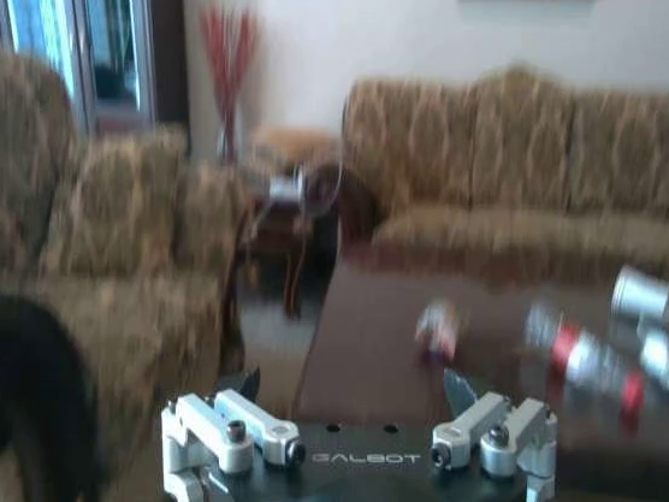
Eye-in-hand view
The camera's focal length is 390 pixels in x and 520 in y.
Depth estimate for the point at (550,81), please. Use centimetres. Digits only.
227.0
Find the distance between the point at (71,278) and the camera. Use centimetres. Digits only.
117.9
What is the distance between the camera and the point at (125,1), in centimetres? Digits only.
236.9
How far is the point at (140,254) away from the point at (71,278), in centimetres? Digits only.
20.1
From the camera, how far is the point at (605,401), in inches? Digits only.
26.1
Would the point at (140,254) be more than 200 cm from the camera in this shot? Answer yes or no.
no
